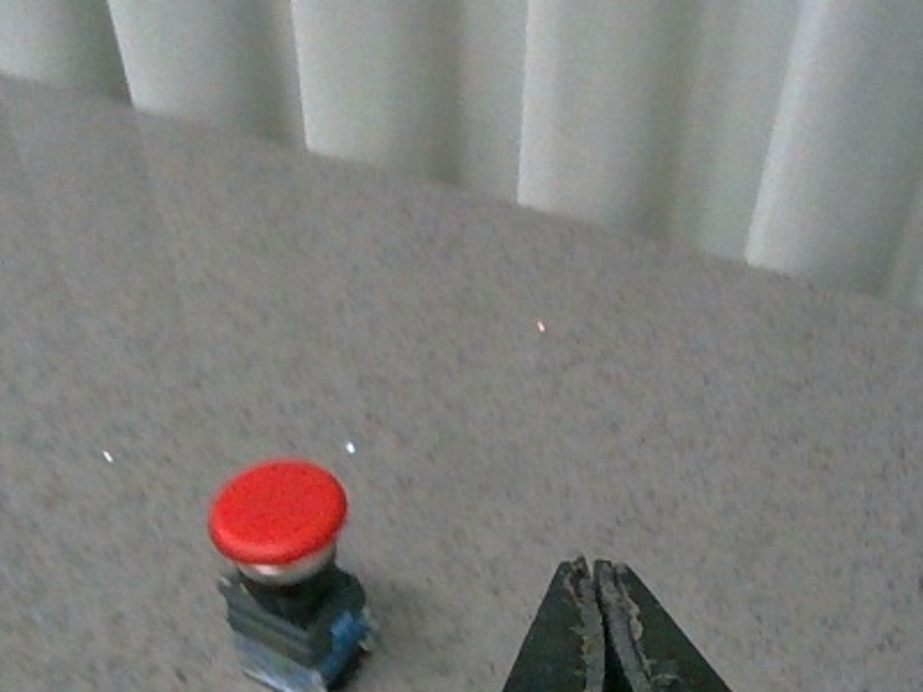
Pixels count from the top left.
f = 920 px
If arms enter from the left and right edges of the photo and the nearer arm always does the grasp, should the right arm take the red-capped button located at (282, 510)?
No.

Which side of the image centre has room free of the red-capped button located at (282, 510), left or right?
Right.

